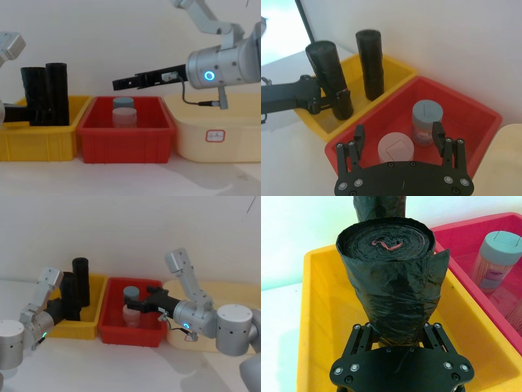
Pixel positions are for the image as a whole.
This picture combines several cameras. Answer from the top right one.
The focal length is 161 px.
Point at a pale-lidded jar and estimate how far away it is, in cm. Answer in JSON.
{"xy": [396, 150], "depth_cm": 20.9}
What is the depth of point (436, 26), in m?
0.301
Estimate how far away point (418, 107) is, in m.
0.262
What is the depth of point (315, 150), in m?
0.307
